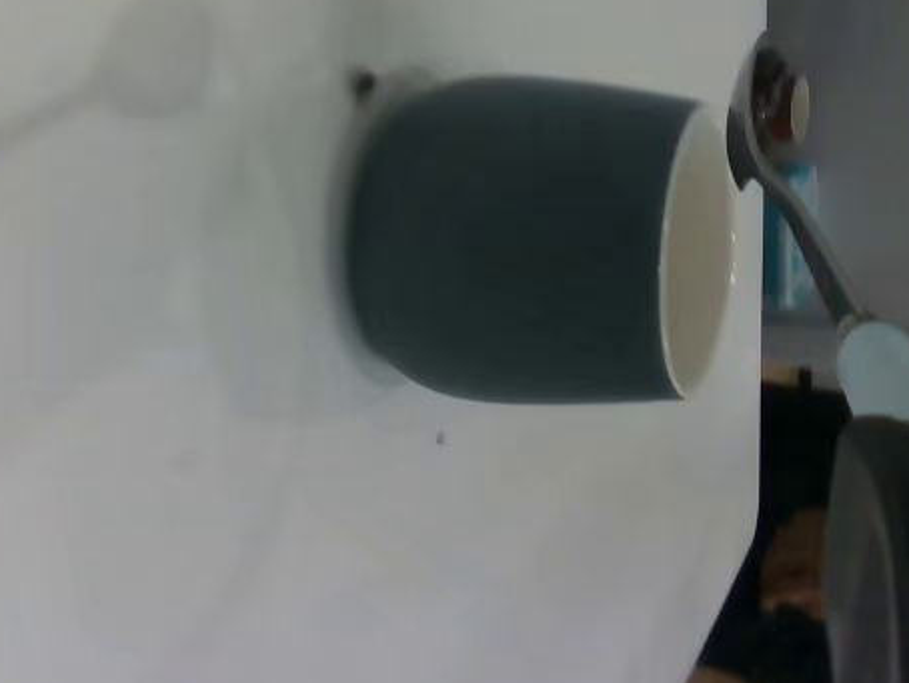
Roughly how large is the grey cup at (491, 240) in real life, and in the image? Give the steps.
Real span ≈ 11.8 cm
Edges: (343, 240), (733, 240)
Span in pixels = 733 - 343 = 390 px
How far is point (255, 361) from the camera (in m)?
0.30
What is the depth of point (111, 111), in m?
0.25
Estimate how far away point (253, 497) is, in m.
0.31
